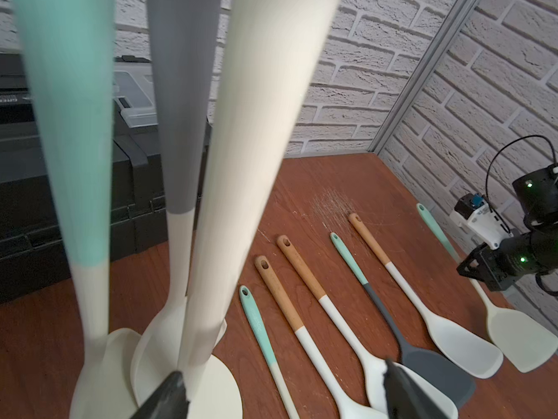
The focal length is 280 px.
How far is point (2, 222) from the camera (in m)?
0.246
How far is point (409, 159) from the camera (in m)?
0.812
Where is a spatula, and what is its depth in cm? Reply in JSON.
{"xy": [422, 360], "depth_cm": 44.6}
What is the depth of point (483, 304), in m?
0.594
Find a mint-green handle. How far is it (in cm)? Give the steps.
Position in the image: (338, 243)
Edge pixels: (331, 232), (366, 283)
Apparent size = sqrt((366 - 331)^2 + (283 - 232)^2) = 62 px
Physical size ≈ 11.0 cm
Depth = focal length * physical size / apparent size = 280 * 11.0 / 62 = 49.7 cm
